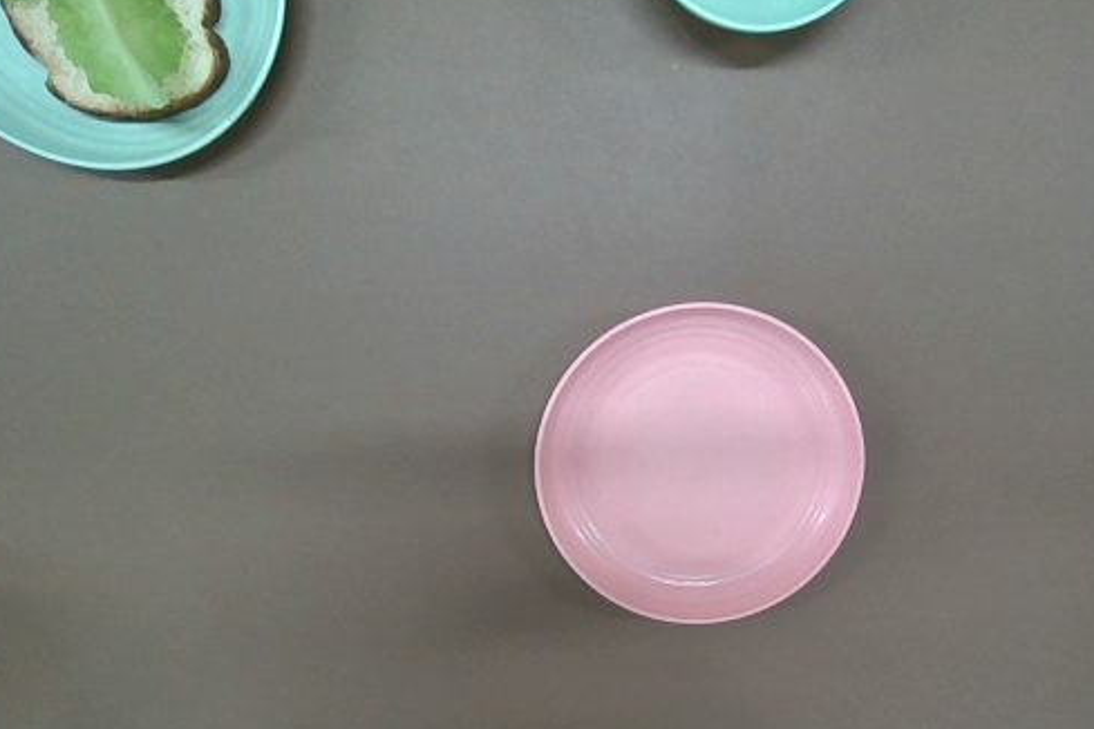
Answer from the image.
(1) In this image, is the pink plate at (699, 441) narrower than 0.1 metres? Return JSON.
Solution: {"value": false}
